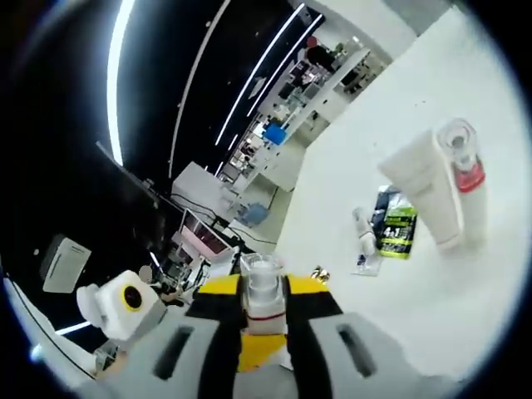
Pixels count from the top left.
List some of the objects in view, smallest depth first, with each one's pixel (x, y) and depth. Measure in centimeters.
white squeeze tube: [263, 300]; 10.0 cm
black green packet: [393, 220]; 26.0 cm
computer monitor: [196, 238]; 73.7 cm
computer monitor: [312, 89]; 294.9 cm

